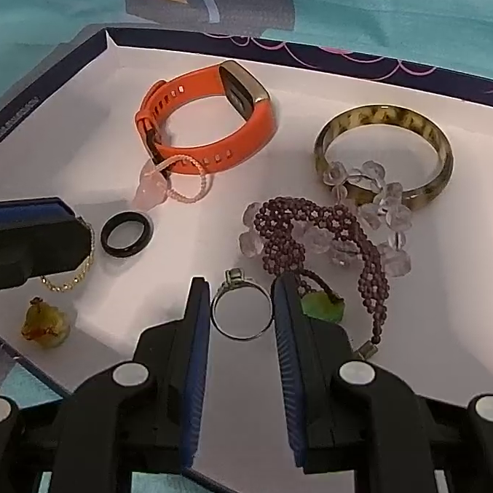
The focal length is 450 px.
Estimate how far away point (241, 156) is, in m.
0.199
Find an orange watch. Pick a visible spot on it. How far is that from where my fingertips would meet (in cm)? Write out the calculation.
Where the fingertips would meet: at (242, 303), depth ≈ 12.9 cm
Orange watch: at (226, 79), depth ≈ 22.2 cm
Ahead = object depth - fingertip depth = 22.2 - 12.9 = 9.3 cm
Right of the fingertips ≈ -0.7 cm
Down from the fingertips ≈ -8.8 cm
Total distance = sqrt(ahead^2 + right^2 + down^2) = sqrt(9.3^2 + (-0.7)^2 + (-8.8)^2) = 12.8 cm
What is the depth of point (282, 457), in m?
0.115
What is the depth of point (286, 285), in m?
0.111
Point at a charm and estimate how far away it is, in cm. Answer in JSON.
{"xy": [44, 325], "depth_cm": 14.7}
